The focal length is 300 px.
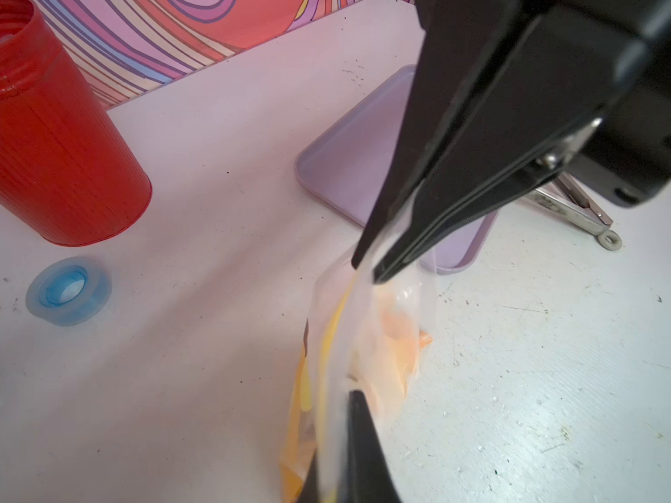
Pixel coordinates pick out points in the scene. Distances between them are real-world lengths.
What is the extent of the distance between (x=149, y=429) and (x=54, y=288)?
140 millimetres

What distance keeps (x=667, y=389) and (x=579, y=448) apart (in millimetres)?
103

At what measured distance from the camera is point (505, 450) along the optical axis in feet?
0.706

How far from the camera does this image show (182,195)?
324 mm

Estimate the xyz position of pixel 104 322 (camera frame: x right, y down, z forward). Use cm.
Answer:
(-19.0, 5.5, 25.1)

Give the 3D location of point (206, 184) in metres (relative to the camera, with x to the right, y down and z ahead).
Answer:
(-0.144, -0.071, 0.334)

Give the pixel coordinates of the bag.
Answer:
[360,340]

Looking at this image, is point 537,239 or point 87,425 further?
point 537,239

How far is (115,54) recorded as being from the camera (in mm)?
398

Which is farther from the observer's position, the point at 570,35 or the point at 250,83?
the point at 250,83

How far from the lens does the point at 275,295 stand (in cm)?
26.9

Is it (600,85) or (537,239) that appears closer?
(600,85)

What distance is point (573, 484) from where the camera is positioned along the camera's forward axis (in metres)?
0.206

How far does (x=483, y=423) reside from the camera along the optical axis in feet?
0.731

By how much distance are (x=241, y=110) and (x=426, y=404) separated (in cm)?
39.6

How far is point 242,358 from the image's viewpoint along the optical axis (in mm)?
240

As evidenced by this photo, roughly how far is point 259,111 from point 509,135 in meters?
0.395

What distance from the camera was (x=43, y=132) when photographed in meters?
0.211
